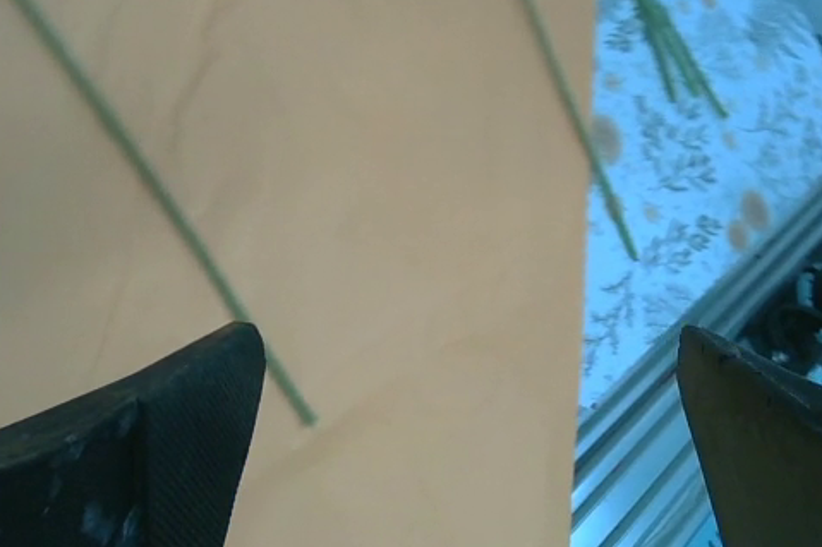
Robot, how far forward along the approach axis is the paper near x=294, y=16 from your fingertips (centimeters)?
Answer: 28.2 cm.
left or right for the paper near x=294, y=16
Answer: Left.
